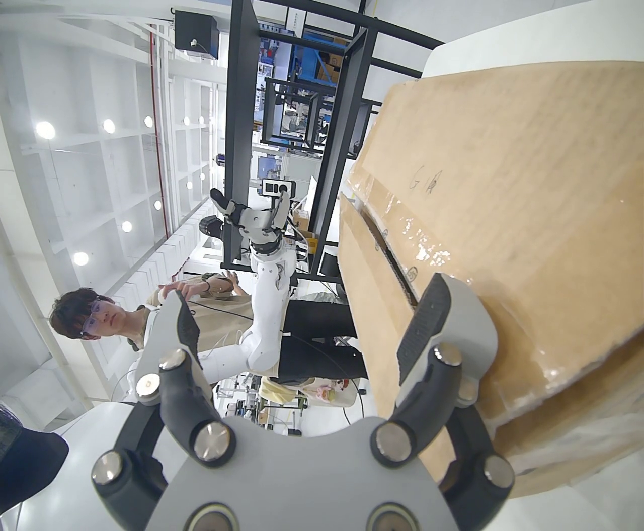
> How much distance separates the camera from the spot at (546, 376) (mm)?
It's about 73mm away.
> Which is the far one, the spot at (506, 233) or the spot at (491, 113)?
My answer is the spot at (491, 113).
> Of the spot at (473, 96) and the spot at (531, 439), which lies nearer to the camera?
The closer one is the spot at (531, 439).
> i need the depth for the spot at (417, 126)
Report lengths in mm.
I'd say 179mm.
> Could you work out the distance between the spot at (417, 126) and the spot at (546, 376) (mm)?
Estimated: 177mm.
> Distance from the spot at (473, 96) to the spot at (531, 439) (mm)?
About 172mm apart.
